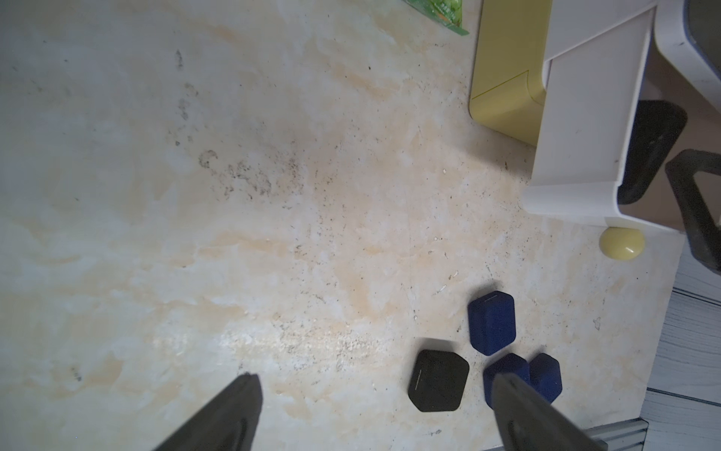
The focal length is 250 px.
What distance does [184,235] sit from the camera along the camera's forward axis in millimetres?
170

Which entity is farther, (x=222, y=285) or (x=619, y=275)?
(x=619, y=275)

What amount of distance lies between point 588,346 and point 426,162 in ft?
1.418

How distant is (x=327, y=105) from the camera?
0.653 ft

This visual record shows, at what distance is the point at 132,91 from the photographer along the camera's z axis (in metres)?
0.151

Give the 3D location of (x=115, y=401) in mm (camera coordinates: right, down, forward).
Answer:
(-166, 99, 164)

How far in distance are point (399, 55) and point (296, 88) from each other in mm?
98

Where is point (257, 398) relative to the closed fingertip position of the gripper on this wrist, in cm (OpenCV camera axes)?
(-4.1, 0.5, -0.2)

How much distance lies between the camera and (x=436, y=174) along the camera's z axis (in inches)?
9.89

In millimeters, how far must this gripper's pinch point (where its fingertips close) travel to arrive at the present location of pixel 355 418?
187

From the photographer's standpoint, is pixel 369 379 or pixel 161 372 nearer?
pixel 161 372

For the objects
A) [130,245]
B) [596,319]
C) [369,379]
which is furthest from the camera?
[596,319]

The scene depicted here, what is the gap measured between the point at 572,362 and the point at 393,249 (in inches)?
15.24

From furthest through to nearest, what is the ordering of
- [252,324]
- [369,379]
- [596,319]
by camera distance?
[596,319] > [369,379] > [252,324]

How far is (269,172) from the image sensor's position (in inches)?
7.36

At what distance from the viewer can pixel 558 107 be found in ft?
0.595

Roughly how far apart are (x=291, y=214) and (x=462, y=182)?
17.8 cm

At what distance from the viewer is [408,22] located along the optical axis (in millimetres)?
219

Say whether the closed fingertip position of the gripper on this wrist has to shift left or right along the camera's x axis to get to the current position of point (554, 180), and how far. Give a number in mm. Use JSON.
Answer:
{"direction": "right", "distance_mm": 131}

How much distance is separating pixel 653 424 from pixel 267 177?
0.910 meters

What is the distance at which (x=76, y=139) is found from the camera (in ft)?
0.470

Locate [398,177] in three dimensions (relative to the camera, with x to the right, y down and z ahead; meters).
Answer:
(0.028, -0.053, 0.234)

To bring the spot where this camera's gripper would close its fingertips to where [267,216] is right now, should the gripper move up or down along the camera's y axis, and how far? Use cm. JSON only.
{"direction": "up", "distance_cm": 6.6}

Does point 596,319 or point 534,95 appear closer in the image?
point 534,95

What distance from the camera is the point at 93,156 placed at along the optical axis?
0.482 feet

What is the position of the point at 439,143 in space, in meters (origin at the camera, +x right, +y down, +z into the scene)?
(0.069, -0.088, 0.248)

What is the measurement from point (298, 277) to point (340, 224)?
0.176 feet
